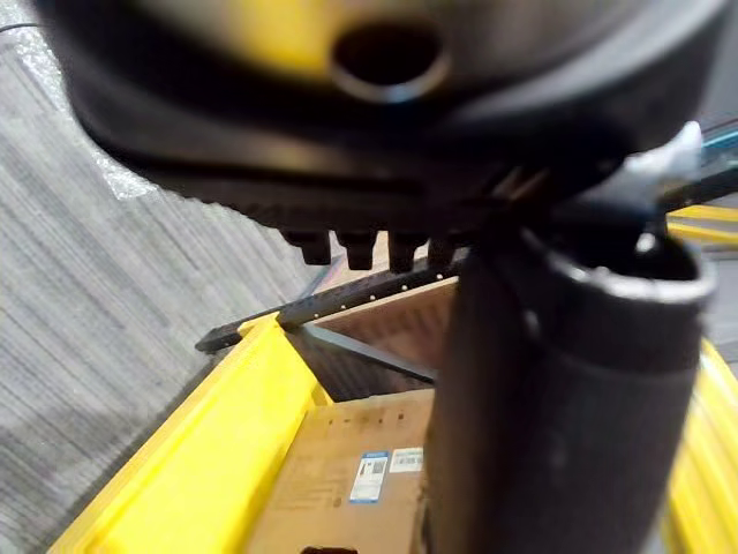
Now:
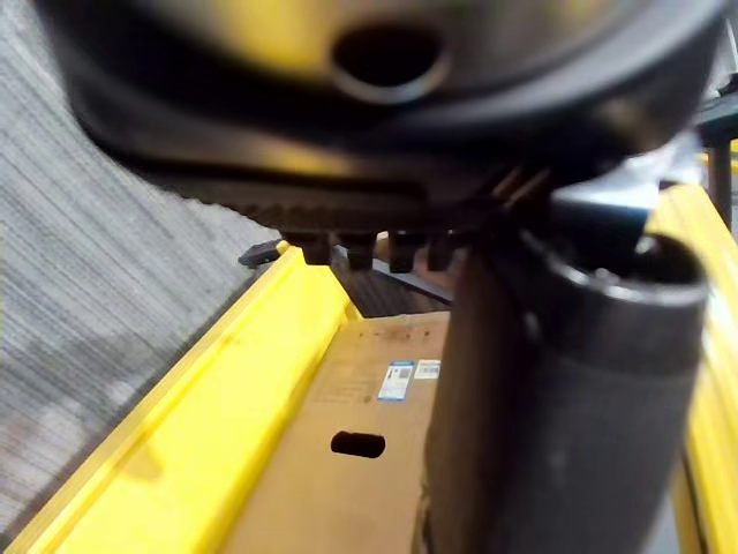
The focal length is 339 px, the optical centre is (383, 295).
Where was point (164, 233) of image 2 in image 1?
[113, 324]
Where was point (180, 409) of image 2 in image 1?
[113, 537]
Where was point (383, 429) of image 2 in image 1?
[355, 541]
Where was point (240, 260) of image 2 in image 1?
[197, 346]
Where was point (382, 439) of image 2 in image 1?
[354, 551]
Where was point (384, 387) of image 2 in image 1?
[356, 486]
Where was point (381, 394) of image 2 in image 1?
[352, 495]
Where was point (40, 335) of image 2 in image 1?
out of view
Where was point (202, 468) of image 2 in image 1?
out of view
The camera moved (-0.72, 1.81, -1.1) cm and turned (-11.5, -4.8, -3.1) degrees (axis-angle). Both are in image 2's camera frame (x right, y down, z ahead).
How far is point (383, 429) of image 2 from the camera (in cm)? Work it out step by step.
In image 1: (355, 541)
Lens distortion: small
With the camera's turn undone = (355, 541) rotated by (11.5, 4.8, 3.1) degrees = (375, 448)
Shift in y = 448 − 429 = 19 px
Pixels from centre = 448 − 295 = 153 px
Depth = (focal length × move down − pixels from centre × move ahead) ÷ shift = (339 × 1.81 − 153 × (-1.1)) ÷ 19 = (613.59 − (-168.3)) ÷ 19 = 781.89 ÷ 19 = 41.2 cm
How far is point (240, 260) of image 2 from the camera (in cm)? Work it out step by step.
In image 1: (197, 346)
Lens distortion: small
With the camera's turn undone = (197, 346) rotated by (11.5, 4.8, 3.1) degrees = (233, 268)
Shift in y = 268 − 260 = 8 px, too small to triangulate
Estimated depth ≈ 68.7 cm
